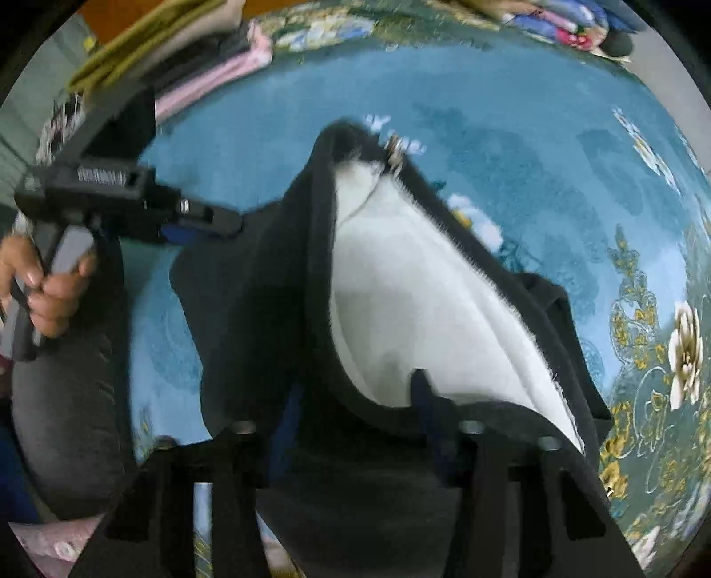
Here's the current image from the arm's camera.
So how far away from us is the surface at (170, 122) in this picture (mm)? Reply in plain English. From the viewpoint of this photo, the surface at (170, 122) is 269 millimeters away.
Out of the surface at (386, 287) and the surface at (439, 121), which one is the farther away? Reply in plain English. Comparing the surface at (386, 287) with the surface at (439, 121), the object at greater depth is the surface at (439, 121).
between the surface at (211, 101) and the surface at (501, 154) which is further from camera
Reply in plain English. Of the pair the surface at (211, 101) and the surface at (501, 154), the one farther out is the surface at (211, 101).
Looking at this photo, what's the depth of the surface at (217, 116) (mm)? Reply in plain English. The surface at (217, 116) lies at roughly 256 millimeters from the camera.
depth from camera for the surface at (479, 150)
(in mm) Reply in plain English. The camera's distance to the surface at (479, 150) comes out to 226 millimeters.
